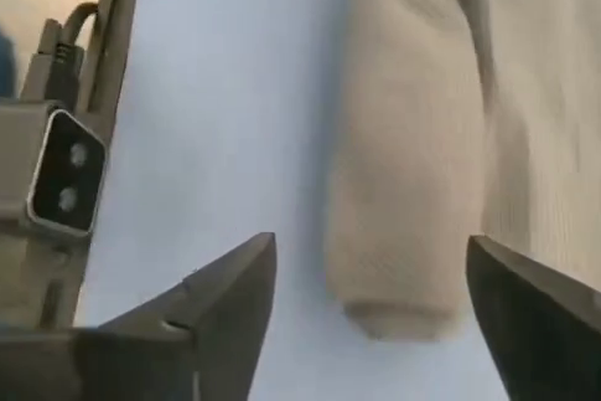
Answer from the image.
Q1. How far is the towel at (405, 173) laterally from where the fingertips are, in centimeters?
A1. 1.9 cm right

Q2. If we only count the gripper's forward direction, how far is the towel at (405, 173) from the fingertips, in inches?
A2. 2.4 in

